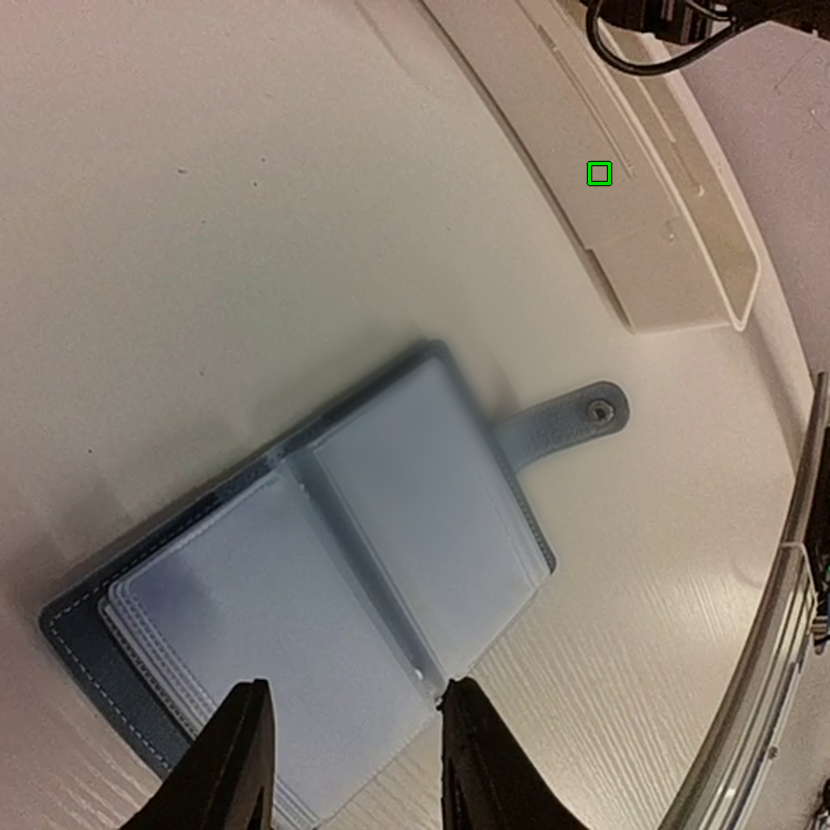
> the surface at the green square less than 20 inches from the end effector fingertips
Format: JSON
{"value": true}
